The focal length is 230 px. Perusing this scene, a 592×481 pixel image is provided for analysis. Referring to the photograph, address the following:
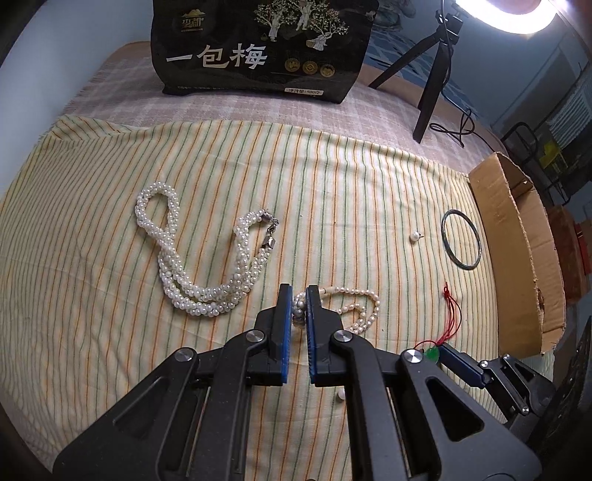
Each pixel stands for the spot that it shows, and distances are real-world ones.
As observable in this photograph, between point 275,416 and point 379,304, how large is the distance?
0.11 metres

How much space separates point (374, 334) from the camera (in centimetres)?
14.4

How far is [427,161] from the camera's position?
233mm

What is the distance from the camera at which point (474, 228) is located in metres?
0.21

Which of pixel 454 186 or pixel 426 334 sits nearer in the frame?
pixel 426 334

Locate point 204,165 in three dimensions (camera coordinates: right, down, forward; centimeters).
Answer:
(-7.5, -5.5, 16.9)

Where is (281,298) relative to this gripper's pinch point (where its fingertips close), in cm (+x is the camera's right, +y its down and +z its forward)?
(-0.7, -0.4, -2.5)

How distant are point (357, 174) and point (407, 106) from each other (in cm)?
22.8

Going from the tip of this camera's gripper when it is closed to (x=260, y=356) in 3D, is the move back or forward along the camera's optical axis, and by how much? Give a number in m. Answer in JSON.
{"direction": "back", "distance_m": 0.059}

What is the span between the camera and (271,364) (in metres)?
0.07

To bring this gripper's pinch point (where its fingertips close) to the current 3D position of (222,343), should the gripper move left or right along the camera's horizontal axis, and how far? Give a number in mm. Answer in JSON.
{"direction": "left", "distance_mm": 45}

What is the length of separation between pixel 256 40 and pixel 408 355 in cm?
27.8

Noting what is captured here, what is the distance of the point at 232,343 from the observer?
73 mm

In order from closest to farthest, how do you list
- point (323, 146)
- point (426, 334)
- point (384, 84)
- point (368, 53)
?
1. point (426, 334)
2. point (323, 146)
3. point (384, 84)
4. point (368, 53)

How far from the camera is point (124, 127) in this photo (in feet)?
0.55

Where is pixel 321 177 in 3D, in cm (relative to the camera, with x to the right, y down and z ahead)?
(2.1, -4.7, 18.9)

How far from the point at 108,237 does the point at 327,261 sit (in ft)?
0.54

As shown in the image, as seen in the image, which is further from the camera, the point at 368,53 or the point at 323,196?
the point at 368,53

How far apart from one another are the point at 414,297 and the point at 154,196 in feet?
0.72

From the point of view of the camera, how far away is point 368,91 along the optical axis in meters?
0.29

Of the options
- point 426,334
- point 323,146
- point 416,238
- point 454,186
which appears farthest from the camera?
point 454,186

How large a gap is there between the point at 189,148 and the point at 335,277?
0.16 metres

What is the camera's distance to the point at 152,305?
120 millimetres

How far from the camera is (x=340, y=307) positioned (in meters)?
0.15

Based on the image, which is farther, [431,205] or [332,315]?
[431,205]

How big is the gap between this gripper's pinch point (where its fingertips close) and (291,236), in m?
0.05

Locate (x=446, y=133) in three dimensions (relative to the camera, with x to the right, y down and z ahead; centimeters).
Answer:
(25.7, -17.2, 30.2)
